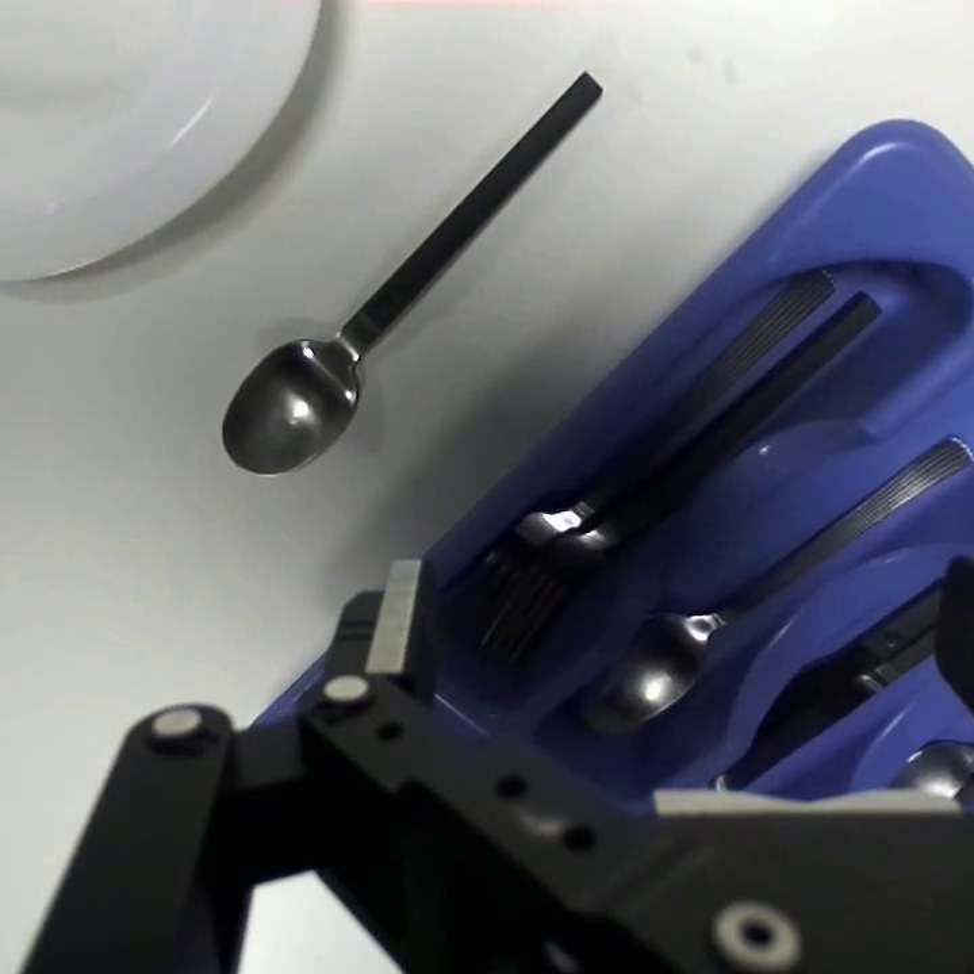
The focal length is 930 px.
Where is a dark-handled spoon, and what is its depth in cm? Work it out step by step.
Position in the image: (466, 225)
Opposite edges: (236, 463), (593, 106)
Size in pixels = sqrt((593 - 236)^2 + (463 - 106)^2) = 505 px
Physical size ≈ 18.5 cm
Depth = focal length * physical size / size in pixels = 930 * 18.5 / 505 = 34.1 cm
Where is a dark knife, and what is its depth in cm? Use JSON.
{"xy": [809, 706], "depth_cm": 39.1}
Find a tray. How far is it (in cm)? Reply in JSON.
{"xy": [878, 204], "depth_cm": 27.1}
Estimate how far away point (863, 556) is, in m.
0.36
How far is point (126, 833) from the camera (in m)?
0.09
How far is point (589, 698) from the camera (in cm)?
38.6
